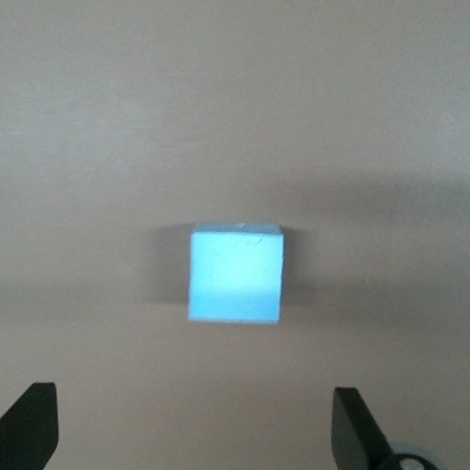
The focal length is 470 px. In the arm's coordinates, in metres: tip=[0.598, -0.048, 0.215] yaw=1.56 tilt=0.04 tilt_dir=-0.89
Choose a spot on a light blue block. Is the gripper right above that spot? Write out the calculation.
Light blue block: pixel (236, 283)
Where the gripper would land: (216, 306)
Error right in the image ~ 0.013 m
Error up in the image ~ 0.016 m
Image right, in the arm's axes = (cos(yaw), sin(yaw)) = (cos(1.56), sin(1.56)) = (0.011, 1.000)
Image up, in the arm's axes = (-sin(yaw), cos(yaw)) = (-1.000, 0.011)
Move = error right * image right + error up * image up = 0.013 * (0.011, 1.000) + 0.016 * (-1.000, 0.011) = (-0.016, 0.013) m
Target = tip + move = (0.598, -0.048) + (-0.016, 0.013) = (0.582, -0.035) m
Distance to move = sqrt((-0.016)**2 + 0.013**2) = 0.021 m
Lined up (within 0.02 m)? 0.021 >= 0.02, so no
